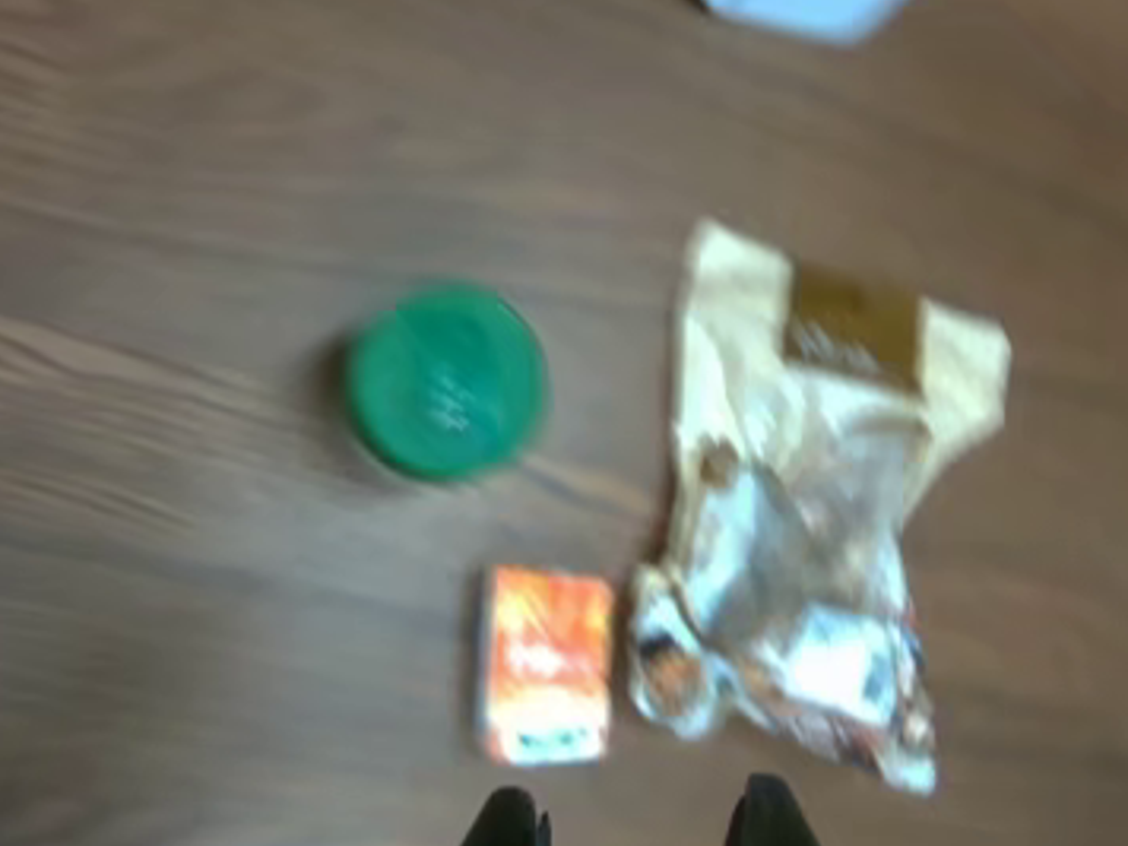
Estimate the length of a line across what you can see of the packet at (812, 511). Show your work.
Physical size ≈ 21.0 cm
Endpoints: (774, 728), (854, 282)
Size in pixels = √((854 - 774)² + (728 - 282)²) = 453 px
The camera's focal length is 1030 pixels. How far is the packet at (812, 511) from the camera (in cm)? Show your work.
Distance from the camera = focal length · physical size / size in pixels = 1030 · 21.0 / 453 = 47.7 cm
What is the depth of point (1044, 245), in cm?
53.9
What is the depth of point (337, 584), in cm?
40.4
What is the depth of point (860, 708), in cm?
43.2
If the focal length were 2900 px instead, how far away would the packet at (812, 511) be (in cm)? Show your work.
Distance from the camera = focal length · physical size / size in pixels = 2900 · 21.0 / 453 = 134.4 cm
